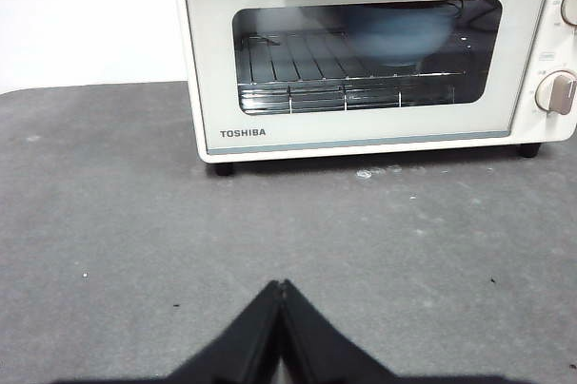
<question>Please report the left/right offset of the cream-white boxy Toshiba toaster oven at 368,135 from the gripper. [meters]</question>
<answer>Right by 0.082m</answer>
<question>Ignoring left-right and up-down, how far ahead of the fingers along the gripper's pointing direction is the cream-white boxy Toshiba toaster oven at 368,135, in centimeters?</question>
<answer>30.1cm</answer>
